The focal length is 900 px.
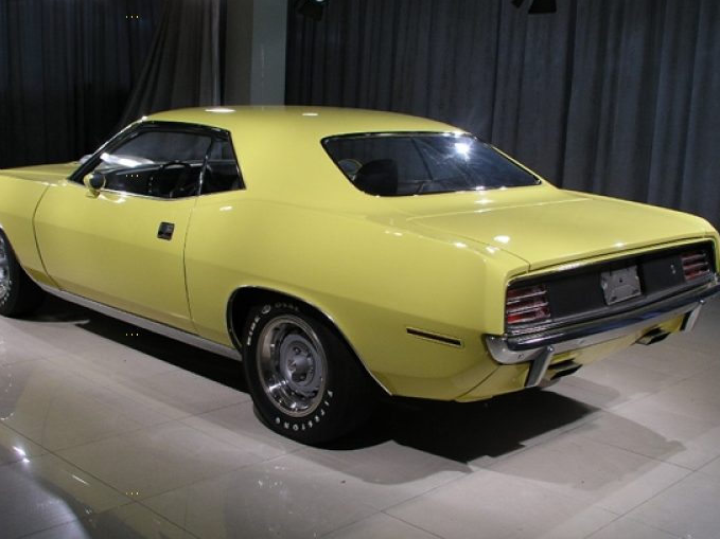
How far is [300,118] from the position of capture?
13.5 ft

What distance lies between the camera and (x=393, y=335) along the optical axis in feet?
10.3

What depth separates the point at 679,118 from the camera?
8.13m

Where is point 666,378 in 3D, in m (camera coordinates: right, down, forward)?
(1.58, 0.56, 4.68)

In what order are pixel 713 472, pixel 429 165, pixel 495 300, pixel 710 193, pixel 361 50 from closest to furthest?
pixel 495 300, pixel 713 472, pixel 429 165, pixel 710 193, pixel 361 50

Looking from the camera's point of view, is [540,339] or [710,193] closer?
[540,339]

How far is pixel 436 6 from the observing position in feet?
32.8

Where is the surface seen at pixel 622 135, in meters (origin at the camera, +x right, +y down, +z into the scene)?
(2.45, -1.25, 8.48)

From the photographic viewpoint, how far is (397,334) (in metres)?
3.14

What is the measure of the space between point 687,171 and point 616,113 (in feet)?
2.89

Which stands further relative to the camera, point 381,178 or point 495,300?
point 381,178

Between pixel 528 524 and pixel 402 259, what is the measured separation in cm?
98

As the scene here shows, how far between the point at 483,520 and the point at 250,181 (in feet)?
5.52

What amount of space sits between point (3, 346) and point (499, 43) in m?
6.39

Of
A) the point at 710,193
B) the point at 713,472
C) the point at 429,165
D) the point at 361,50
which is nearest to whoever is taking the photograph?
the point at 713,472

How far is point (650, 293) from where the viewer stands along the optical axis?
11.4 ft

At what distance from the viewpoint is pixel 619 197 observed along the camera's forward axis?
8571 millimetres

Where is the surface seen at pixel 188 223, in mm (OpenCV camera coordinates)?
(-741, -197, 3875)

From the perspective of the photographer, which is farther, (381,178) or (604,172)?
(604,172)

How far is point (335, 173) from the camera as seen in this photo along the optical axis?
368 cm

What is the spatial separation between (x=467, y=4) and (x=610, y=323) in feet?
23.5

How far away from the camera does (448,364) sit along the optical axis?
10.0 ft

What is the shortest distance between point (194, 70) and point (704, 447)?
28.5 feet
